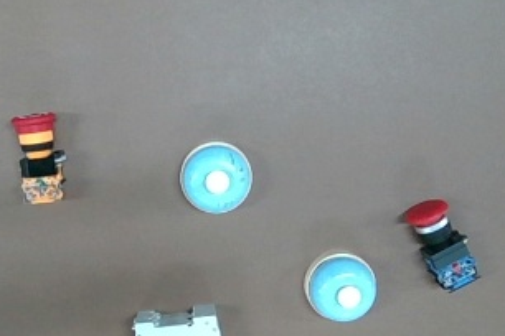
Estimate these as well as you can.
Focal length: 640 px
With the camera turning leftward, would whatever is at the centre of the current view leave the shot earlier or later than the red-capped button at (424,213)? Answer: later
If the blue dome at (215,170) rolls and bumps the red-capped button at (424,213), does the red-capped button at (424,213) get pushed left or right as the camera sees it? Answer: right
